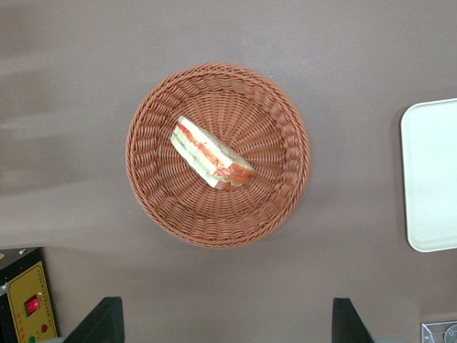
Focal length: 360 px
Operator: wondering how long the sandwich is
Answer in centimeters.
Robot: 13.6
Operator: Is the basket more than 10 centimetres wide, edge to edge? (yes/no)
Robot: Yes
Operator: What distance separates the basket from the camera, in centimeters?
Robot: 59.2
Operator: Check whether the width of the sandwich is under 10 centimetres. (yes/no)
Robot: Yes
Operator: Please tell me the depth of the sandwich as seen from the camera. Answer in centimeters.
Robot: 50.6
